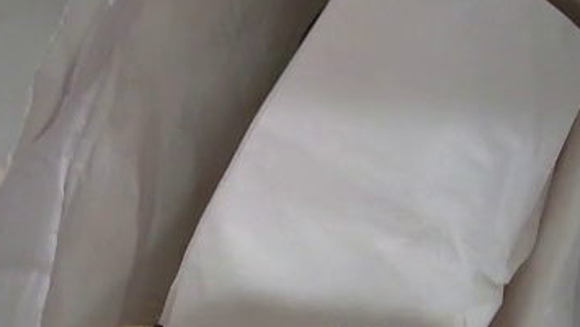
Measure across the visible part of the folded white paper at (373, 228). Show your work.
Real size ≈ 10.1 cm
Edge pixels: (237, 153), (503, 300)
Size in pixels = sqrt((503 - 237)^2 + (300 - 153)^2) = 304 px
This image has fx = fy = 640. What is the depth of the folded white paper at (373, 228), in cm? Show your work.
Depth = focal length * real size / size in pixels = 640 * 10.1 / 304 = 21.3 cm
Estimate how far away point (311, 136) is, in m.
0.212
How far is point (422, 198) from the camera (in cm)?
21.3
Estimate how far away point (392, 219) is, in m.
0.214
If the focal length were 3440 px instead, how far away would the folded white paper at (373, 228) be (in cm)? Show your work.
Depth = focal length * real size / size in pixels = 3440 * 10.1 / 304 = 114.3 cm
